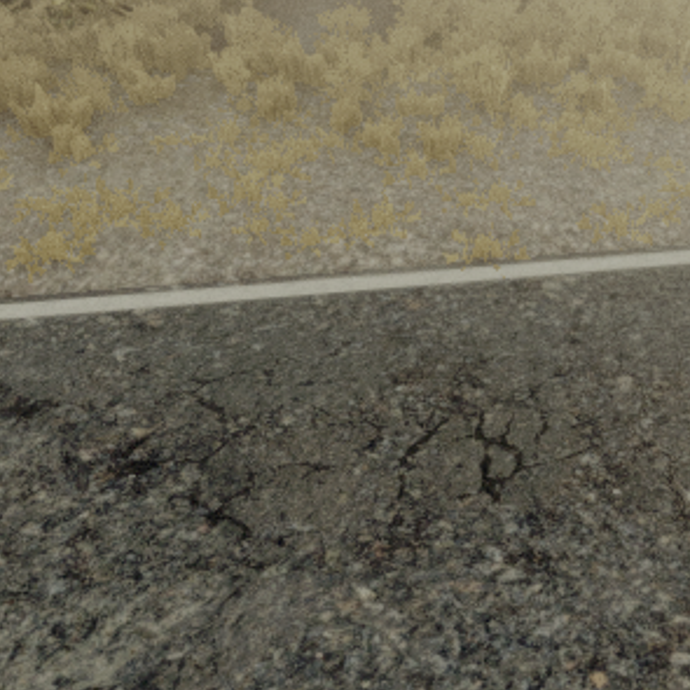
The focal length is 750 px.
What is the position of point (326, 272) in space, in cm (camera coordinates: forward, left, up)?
(589, 11, 58)

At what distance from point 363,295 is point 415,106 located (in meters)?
2.77

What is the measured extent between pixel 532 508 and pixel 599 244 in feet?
8.62

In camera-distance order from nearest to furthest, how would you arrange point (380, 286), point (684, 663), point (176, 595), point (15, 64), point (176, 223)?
1. point (684, 663)
2. point (176, 595)
3. point (380, 286)
4. point (176, 223)
5. point (15, 64)

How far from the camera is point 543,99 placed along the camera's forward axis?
745 centimetres

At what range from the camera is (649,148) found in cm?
677

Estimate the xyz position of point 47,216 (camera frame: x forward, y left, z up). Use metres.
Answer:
(6.67, 2.39, 1.11)

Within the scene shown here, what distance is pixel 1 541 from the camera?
4461 millimetres

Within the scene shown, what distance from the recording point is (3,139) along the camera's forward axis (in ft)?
24.6

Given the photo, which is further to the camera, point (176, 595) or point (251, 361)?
point (251, 361)

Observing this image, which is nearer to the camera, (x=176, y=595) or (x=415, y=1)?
(x=176, y=595)

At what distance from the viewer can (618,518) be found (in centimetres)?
410

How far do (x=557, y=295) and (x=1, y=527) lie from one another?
3693 mm

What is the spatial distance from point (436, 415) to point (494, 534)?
869 millimetres

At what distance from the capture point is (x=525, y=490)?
4293 mm

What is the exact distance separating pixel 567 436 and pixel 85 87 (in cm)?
583

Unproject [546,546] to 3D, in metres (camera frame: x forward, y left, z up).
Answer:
(4.05, -1.11, -1.07)

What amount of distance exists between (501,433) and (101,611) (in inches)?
90.1

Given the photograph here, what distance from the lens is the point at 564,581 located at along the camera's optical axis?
3917mm

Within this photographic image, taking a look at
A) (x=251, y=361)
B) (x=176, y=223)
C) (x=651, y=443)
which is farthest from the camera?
(x=176, y=223)

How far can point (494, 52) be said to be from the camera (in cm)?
719

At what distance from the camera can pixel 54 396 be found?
16.8ft

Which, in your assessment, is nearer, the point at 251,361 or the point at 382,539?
the point at 382,539
